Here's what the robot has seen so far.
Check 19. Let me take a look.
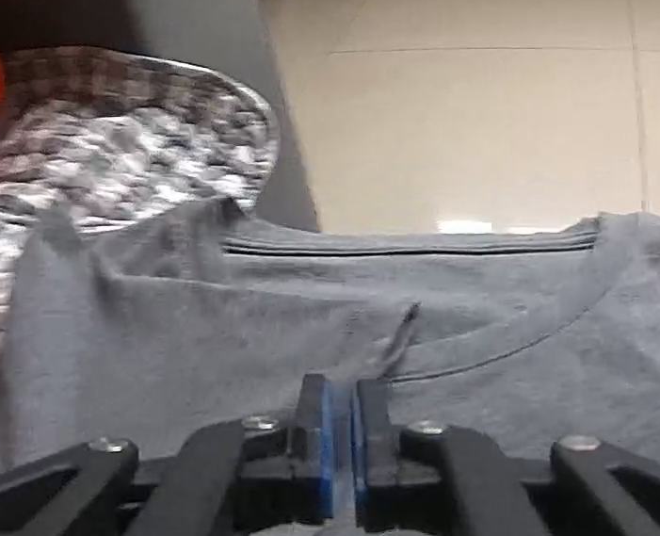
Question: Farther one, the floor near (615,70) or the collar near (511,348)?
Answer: the floor

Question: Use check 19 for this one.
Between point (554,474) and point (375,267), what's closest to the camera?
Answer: point (554,474)

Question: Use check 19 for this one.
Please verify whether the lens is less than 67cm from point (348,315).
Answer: yes

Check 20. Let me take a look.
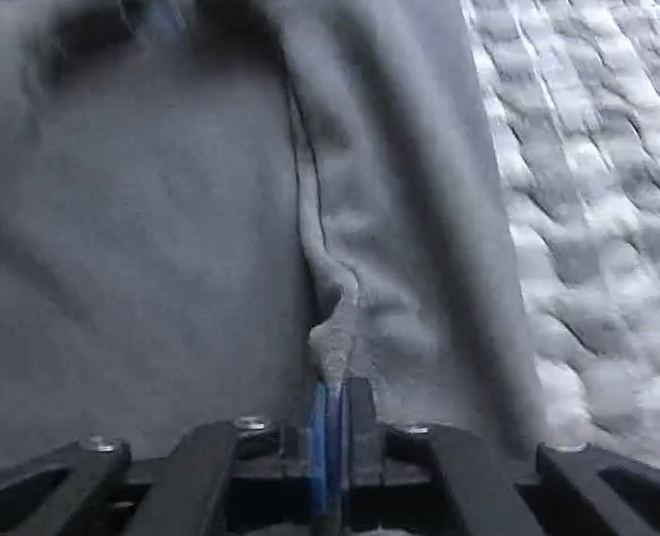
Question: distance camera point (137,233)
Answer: 26cm

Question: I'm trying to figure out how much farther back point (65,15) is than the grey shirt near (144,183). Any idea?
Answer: 6cm

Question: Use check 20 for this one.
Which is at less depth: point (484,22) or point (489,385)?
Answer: point (489,385)

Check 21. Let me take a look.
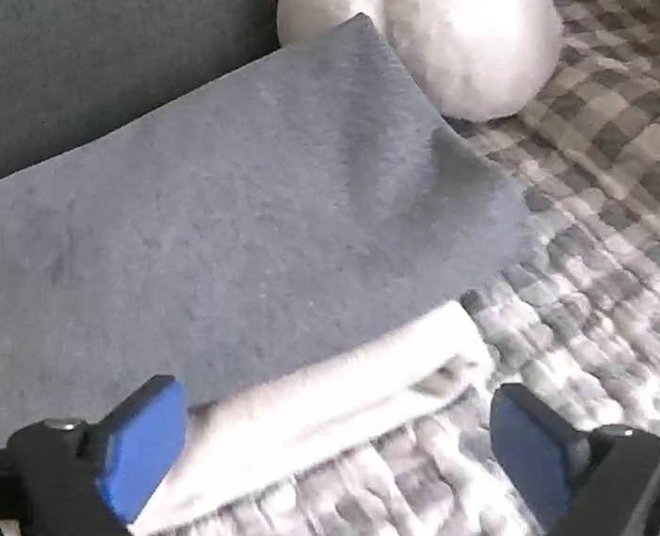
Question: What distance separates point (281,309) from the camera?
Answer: 24cm

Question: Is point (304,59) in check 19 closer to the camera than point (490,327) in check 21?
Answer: no

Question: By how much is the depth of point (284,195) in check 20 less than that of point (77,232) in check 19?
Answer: 7cm

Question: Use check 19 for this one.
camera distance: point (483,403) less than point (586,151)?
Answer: yes

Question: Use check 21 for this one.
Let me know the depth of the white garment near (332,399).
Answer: 25cm

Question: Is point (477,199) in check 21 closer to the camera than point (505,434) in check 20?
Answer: no

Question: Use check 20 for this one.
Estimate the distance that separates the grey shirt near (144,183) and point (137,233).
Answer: 3cm

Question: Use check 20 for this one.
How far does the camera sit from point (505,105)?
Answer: 27cm

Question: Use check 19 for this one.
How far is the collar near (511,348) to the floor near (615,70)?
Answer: 106cm

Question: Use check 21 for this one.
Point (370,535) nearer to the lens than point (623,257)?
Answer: yes

